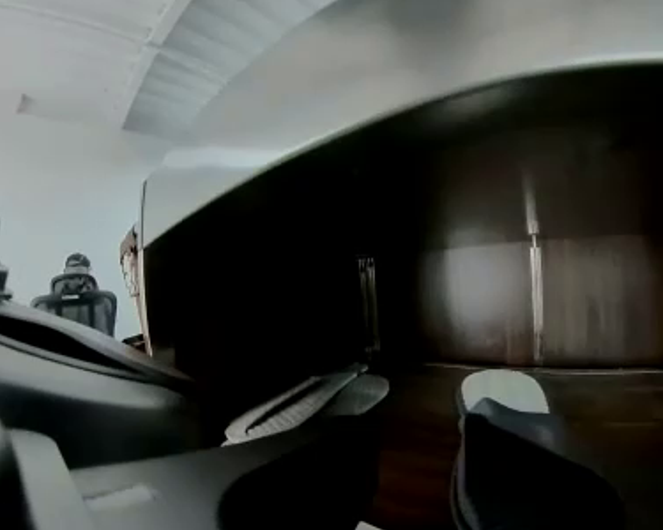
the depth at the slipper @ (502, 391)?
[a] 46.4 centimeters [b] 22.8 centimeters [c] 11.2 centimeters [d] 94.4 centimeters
b
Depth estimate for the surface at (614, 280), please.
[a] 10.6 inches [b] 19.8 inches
a
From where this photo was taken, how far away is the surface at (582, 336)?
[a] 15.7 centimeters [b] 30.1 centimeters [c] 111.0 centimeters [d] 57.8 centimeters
b
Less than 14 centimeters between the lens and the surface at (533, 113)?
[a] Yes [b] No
a
